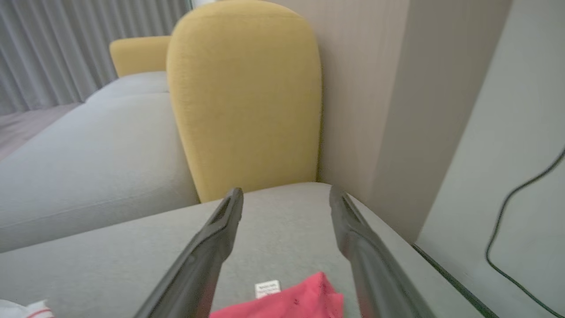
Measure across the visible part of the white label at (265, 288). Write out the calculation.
Physical size ≈ 2.7 cm
Endpoints: (255, 291), (279, 286)
Size in the image = √((279 - 255)² + (291 - 286)²) = 25 px
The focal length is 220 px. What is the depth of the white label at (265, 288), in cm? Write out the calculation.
Distance = focal length · physical size / size in the image = 220 · 2.7 / 25 = 23.8 cm
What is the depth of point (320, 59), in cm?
48.0
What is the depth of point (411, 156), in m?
0.426
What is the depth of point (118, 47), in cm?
208.0
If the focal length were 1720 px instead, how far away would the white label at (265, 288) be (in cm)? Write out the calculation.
Distance = focal length · physical size / size in the image = 1720 · 2.7 / 25 = 185.8 cm
